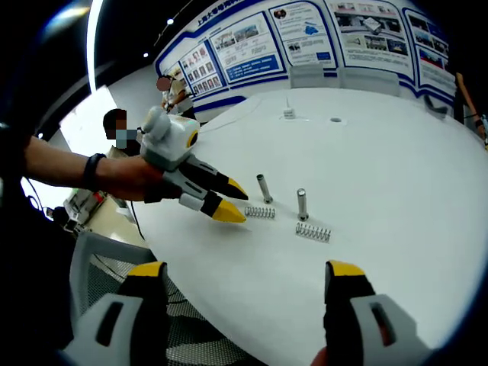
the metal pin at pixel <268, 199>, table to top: 2.2 inches
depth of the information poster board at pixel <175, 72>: 111.8 inches
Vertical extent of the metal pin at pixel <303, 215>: 2.3 inches
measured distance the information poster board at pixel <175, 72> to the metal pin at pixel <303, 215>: 168.7 inches
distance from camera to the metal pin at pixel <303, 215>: 9.1 inches
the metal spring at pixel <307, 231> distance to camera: 8.5 inches
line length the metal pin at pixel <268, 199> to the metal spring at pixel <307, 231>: 3.7 inches
